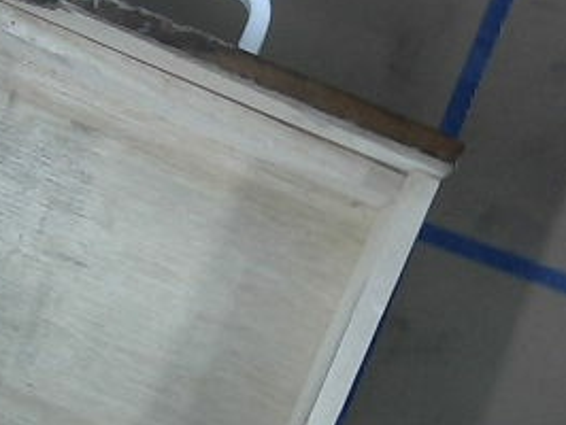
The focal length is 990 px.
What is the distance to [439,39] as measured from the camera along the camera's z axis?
48.2 centimetres

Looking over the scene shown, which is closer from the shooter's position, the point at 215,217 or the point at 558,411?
the point at 215,217

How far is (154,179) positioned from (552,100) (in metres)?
0.210

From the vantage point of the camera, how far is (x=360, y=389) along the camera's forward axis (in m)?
0.491

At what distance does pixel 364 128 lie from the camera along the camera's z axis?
325 millimetres

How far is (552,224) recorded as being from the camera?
48.7 centimetres

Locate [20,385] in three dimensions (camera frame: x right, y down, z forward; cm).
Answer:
(-10.3, 6.8, 37.7)

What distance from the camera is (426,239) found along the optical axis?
19.19 inches

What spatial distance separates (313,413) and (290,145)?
0.310 feet

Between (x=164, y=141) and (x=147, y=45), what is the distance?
0.185 feet

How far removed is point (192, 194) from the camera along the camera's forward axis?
0.375 meters

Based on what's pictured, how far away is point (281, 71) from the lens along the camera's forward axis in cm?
32.3

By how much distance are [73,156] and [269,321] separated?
9.9 centimetres

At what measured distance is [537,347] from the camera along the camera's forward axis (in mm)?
490

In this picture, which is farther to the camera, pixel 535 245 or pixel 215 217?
pixel 535 245

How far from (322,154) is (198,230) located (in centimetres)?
5.8

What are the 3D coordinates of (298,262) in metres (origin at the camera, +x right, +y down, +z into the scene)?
(0.006, 0.019, 0.378)

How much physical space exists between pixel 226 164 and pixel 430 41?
0.154 metres

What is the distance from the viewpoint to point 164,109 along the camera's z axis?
363 mm

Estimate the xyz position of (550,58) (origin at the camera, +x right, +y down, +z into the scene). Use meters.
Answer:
(0.125, -0.072, 0.483)
